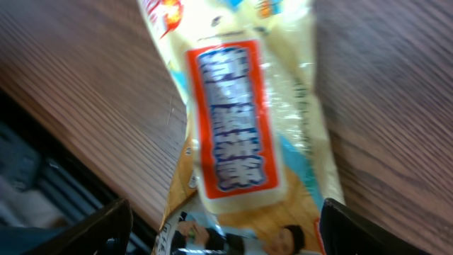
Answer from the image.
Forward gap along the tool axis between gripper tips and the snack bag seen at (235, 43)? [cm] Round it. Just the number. 6
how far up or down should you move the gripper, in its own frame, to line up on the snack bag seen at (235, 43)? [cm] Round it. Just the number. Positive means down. -6
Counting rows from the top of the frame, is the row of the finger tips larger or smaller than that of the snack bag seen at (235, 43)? larger
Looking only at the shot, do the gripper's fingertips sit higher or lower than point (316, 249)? higher
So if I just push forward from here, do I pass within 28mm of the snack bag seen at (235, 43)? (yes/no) no
